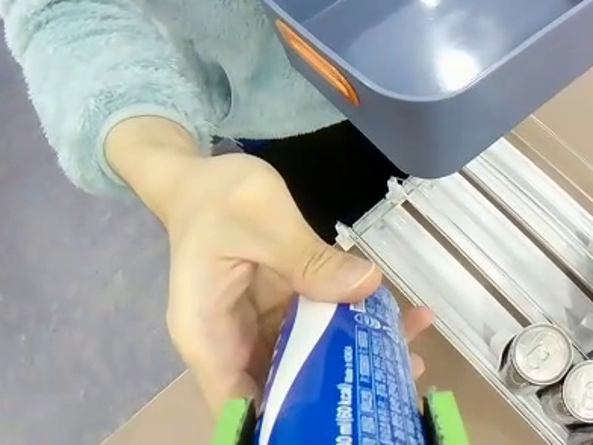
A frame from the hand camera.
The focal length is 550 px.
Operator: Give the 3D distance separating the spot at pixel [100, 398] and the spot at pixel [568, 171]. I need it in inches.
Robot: Approximately 58.5 in
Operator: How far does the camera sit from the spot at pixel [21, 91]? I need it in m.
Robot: Approximately 2.218 m
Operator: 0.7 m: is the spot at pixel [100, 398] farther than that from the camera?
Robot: Yes
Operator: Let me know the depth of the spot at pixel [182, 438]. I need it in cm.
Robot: Approximately 57.7 cm
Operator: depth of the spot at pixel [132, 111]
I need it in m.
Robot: Approximately 0.300 m
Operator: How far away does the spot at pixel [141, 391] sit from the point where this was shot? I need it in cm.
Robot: Approximately 155.1 cm
